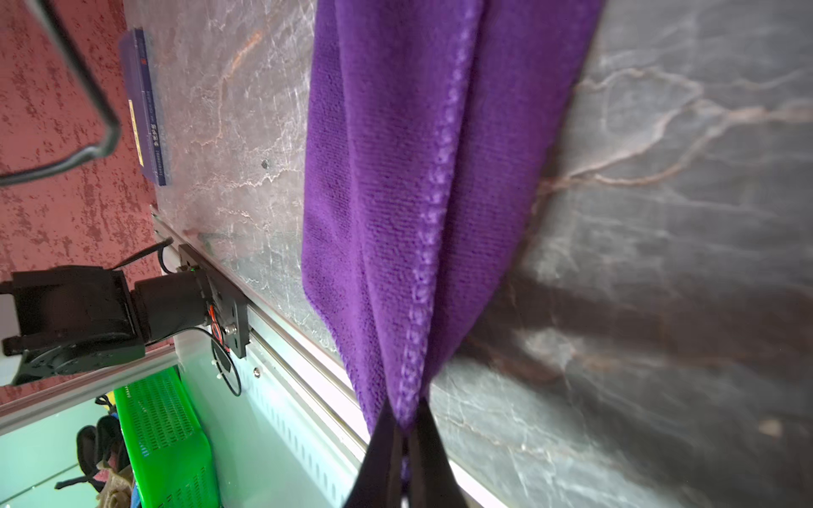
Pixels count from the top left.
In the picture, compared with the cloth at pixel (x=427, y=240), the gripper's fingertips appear lower.
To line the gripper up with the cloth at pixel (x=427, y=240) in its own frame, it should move 0.01 metres right and 0.05 metres up.
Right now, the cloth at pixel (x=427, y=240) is 0.05 metres from the gripper tips.
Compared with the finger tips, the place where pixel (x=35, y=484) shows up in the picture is lower.
